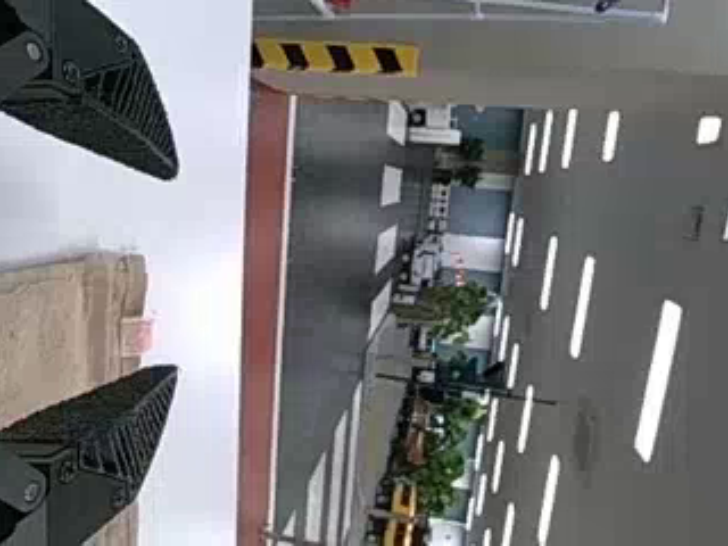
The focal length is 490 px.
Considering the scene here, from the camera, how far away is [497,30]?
5.838ft

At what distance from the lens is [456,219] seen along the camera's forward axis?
15495 millimetres

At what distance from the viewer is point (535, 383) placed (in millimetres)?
8466

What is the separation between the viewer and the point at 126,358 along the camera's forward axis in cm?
33.2

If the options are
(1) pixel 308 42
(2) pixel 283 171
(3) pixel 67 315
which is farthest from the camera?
(2) pixel 283 171

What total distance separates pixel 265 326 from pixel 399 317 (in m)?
6.047

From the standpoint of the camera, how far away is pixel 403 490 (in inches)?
398.78

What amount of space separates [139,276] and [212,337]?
0.165 meters

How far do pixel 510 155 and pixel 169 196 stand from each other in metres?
15.116

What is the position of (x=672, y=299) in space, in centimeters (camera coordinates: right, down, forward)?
(234.8, 19.9, 374.8)

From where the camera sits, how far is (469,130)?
1438.8 cm

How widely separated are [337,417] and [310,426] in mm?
1152

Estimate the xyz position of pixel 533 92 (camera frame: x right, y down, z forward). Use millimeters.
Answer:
(738, -789, 2142)

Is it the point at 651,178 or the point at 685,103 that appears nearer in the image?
the point at 685,103

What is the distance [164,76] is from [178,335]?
20.5 centimetres

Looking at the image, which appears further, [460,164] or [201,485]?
[460,164]

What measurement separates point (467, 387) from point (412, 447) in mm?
5526

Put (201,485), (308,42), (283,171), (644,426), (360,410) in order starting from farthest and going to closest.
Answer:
(360,410), (644,426), (283,171), (308,42), (201,485)

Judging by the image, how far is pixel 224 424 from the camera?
1.702 feet

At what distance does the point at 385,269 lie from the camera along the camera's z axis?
7591mm

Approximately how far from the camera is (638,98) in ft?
6.875

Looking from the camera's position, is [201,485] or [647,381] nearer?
[201,485]

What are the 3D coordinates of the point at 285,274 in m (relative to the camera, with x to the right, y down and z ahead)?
(-0.505, 0.007, 3.175)
